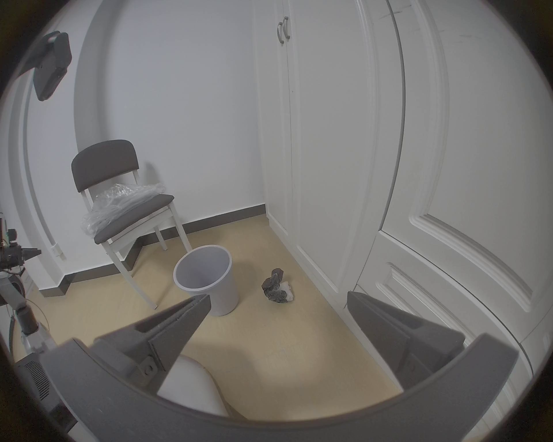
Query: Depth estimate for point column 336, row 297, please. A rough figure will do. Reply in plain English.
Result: Point column 336, row 297 is at a depth of 49 cm.
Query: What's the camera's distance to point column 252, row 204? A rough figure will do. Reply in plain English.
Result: The depth of point column 252, row 204 is 123 cm.
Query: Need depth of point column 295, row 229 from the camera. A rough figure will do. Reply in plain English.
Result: Point column 295, row 229 sits 69 cm from the camera.
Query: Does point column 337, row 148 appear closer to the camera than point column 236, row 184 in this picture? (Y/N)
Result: Y
